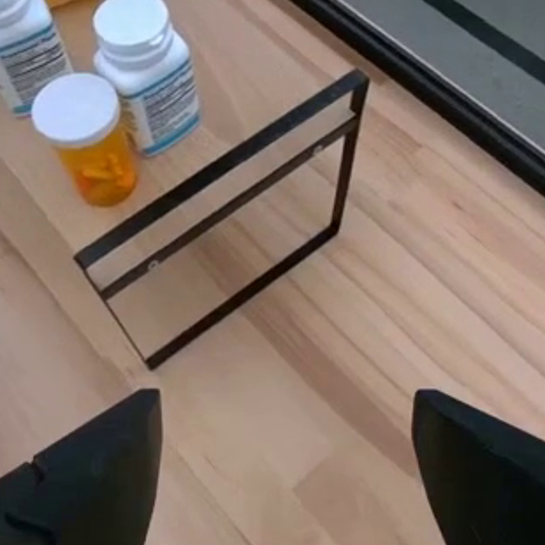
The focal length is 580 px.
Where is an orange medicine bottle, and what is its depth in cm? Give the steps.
Position in the image: (78, 99)
Endpoints: (54, 79), (131, 191)
Size in pixels = √((131 − 54)² + (191 − 79)²) = 136 px
Real size ≈ 7.4 cm
Depth = focal length × real size ÷ size in pixels = 580 × 7.4 ÷ 136 = 31.6 cm
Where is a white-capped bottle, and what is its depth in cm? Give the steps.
Position in the image: (141, 60)
Endpoints: (114, 85), (186, 49)
Size in pixels = √((186 − 114)² + (85 − 49)²) = 80 px
Real size ≈ 4.4 cm
Depth = focal length × real size ÷ size in pixels = 580 × 4.4 ÷ 80 = 31.9 cm
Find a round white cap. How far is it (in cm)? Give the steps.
Position in the image: (141, 25)
Endpoints: (94, 23), (169, 23)
Size in pixels = 169 − 94 = 75 px
Real size ≈ 3.9 cm
Depth = focal length × real size ÷ size in pixels = 580 × 3.9 ÷ 75 = 30.2 cm
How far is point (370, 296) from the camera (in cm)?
48.0
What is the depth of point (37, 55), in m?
0.35
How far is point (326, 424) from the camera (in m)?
0.44
